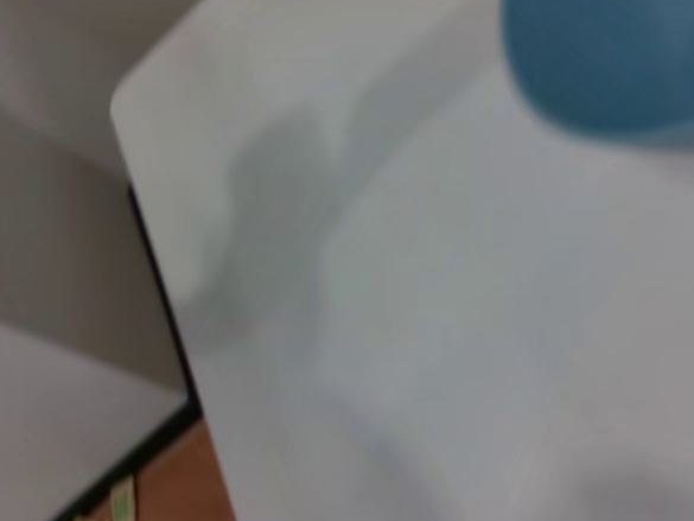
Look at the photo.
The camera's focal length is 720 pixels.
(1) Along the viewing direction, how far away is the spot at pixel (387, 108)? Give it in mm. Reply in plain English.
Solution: From where the picture was taken, the spot at pixel (387, 108) is about 443 mm away.
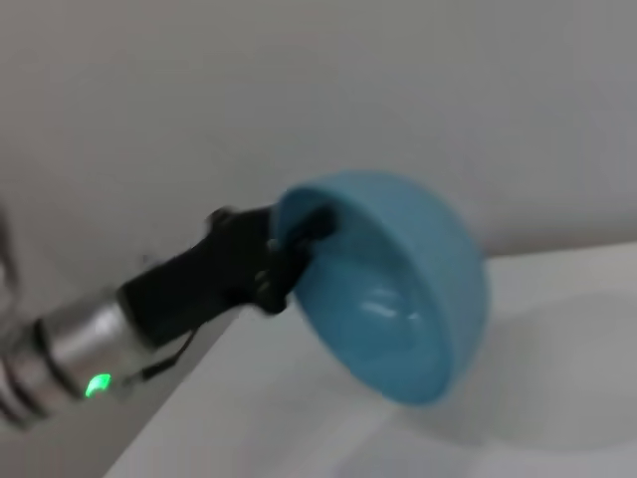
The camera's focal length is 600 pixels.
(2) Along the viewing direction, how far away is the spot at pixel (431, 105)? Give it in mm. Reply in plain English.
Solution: From where the picture was taken, the spot at pixel (431, 105) is about 511 mm away.
